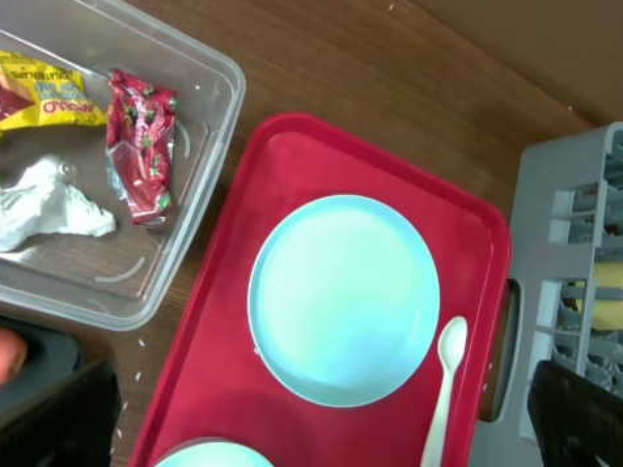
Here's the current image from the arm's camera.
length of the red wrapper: 11 cm
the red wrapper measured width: 5 cm
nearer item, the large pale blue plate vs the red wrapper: the red wrapper
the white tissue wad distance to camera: 30 cm
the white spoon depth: 42 cm
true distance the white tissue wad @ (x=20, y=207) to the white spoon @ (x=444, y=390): 39 cm
